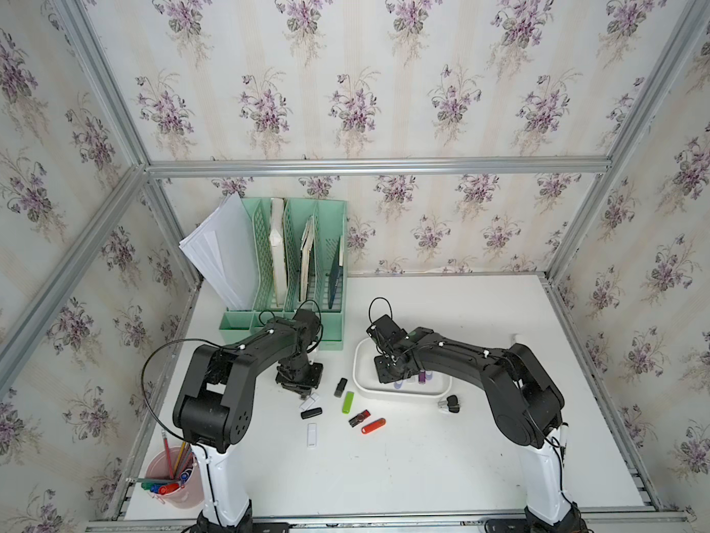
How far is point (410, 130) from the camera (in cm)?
93.3
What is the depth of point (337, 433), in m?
0.901
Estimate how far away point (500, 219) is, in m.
1.133
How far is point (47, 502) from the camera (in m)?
0.682
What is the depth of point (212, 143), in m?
0.932
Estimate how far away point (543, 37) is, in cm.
78.8
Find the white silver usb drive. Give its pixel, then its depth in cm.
(289, 421), 91.3 cm
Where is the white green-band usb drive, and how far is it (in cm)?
(345, 449), 87.1 cm
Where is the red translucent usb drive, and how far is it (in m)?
(379, 422), 0.915 m
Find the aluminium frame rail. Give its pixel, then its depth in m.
(560, 164), 0.966 m
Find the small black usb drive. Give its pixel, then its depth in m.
(340, 387), 0.970 m
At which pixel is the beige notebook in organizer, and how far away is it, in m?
(308, 239), 1.020 m
